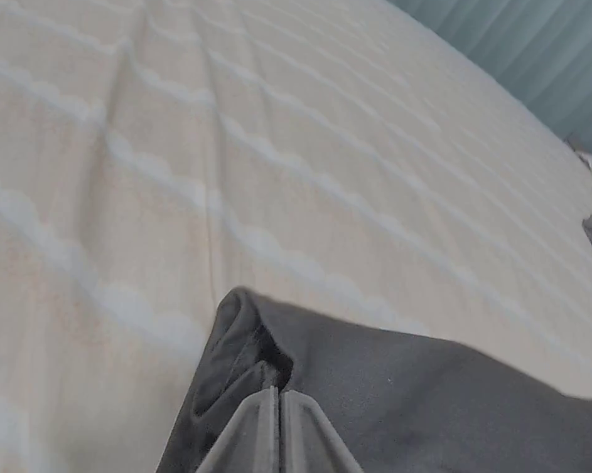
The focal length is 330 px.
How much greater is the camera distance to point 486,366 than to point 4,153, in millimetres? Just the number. 74
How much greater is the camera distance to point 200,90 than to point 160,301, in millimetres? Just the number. 90
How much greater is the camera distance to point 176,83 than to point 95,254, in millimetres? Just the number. 91
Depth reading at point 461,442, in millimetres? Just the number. 170
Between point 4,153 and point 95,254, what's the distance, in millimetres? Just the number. 86
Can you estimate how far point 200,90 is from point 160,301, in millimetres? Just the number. 170
